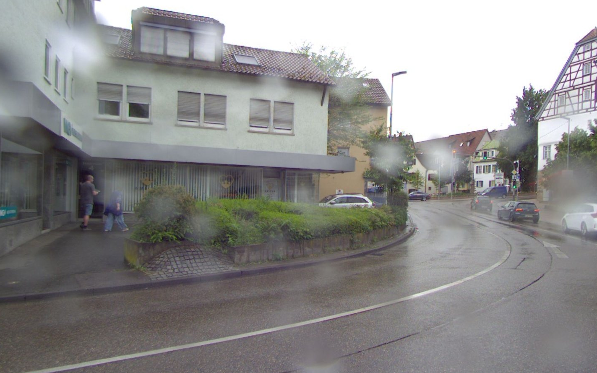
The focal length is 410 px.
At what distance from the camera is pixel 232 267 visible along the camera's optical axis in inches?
364

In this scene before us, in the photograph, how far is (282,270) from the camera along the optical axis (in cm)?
1076

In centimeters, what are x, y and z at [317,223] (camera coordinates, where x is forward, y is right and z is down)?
(1203, 55, 104)

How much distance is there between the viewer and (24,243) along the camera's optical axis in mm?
10143

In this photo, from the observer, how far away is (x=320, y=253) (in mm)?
11596

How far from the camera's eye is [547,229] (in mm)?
37395

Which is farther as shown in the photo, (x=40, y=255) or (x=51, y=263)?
(x=40, y=255)

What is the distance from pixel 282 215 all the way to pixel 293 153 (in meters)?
7.90

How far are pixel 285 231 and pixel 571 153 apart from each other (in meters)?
41.1

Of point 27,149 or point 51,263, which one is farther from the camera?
point 27,149

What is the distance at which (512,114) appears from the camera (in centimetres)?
7559

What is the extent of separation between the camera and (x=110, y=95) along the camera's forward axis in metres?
17.5

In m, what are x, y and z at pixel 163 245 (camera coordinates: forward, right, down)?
(8.90, -2.95, 1.24)

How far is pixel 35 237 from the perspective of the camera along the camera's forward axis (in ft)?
36.1

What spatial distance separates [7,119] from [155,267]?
4.29 m

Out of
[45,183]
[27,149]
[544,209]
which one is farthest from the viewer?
[544,209]

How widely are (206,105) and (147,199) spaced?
34.5ft

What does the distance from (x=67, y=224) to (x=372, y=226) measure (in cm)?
1101

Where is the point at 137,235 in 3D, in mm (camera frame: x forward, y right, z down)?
(9060, -3579, 1037)

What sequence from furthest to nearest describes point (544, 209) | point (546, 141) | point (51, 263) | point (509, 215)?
point (546, 141)
point (544, 209)
point (509, 215)
point (51, 263)

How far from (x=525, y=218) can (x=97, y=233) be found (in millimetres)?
27718

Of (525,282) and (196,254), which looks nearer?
(525,282)

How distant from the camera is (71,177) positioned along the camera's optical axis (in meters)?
16.7
